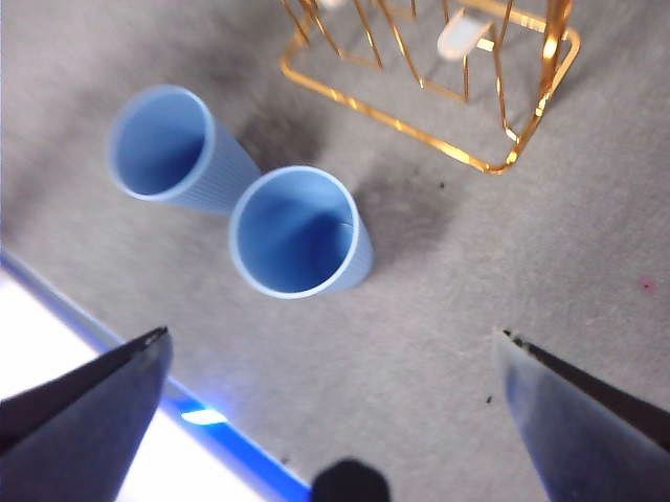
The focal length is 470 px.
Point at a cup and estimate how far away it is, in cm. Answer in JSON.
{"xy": [175, 156], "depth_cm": 38.9}
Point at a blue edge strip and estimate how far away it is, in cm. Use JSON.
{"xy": [275, 483], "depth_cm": 36.9}
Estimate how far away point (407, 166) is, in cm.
38.1
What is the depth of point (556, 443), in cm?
7.9
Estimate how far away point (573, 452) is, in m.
0.075
